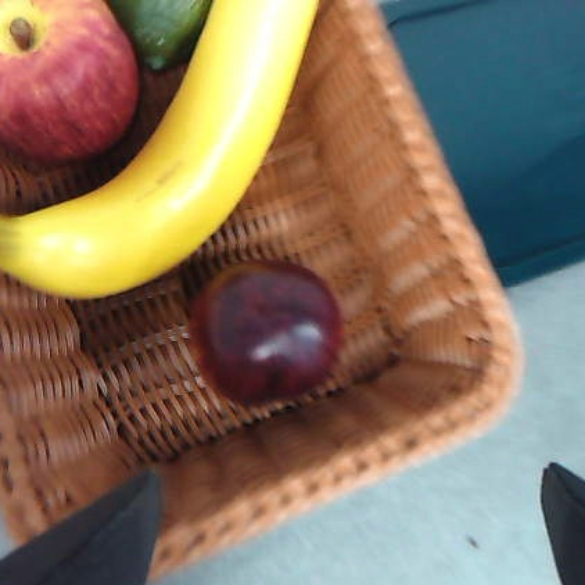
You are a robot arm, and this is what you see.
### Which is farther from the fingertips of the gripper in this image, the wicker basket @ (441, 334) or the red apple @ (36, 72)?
The red apple.

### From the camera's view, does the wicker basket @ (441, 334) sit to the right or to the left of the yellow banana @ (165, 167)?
Right.

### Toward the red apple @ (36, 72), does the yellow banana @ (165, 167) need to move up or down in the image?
Up.

